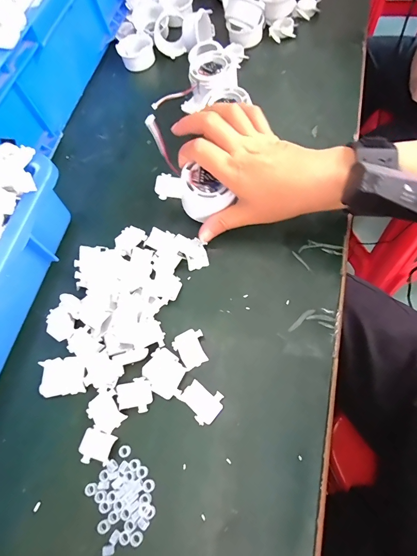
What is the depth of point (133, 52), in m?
0.48
